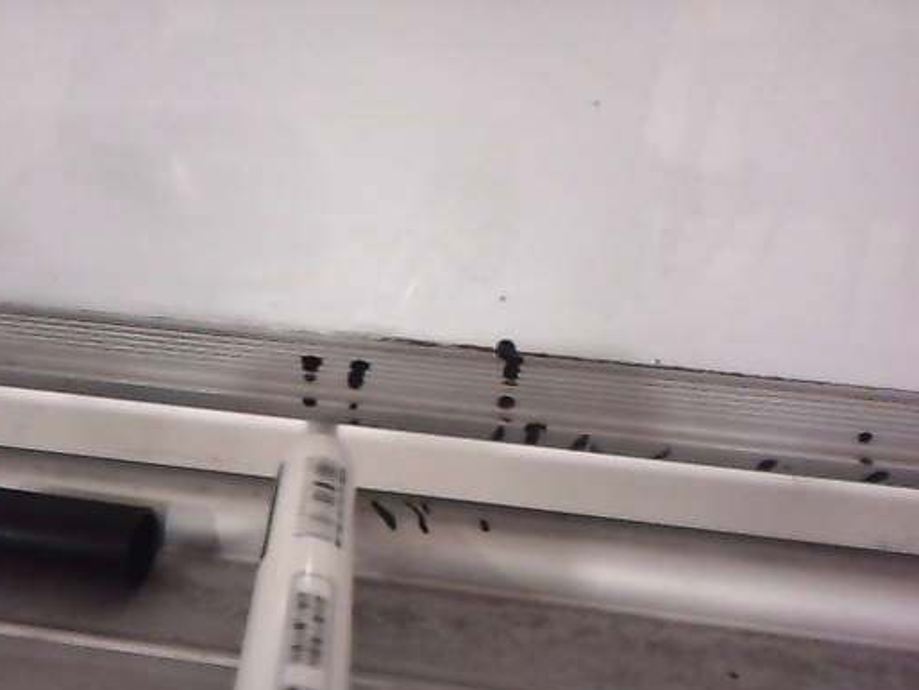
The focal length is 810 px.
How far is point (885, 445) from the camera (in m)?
0.14
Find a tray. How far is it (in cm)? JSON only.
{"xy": [671, 592], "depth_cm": 14.5}
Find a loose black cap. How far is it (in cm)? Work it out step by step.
Position in the image: (65, 533)
Edge pixels: (56, 577), (67, 495)
Apparent size = √((67 − 56)² + (577 − 495)²) = 83 px
Physical size ≈ 1.5 cm
Distance from the camera = focal length × physical size ÷ apparent size = 810 × 1.5 ÷ 83 = 14.6 cm
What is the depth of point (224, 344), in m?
0.15
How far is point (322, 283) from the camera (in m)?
0.14
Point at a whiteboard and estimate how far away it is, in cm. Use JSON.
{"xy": [349, 161], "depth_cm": 13.1}
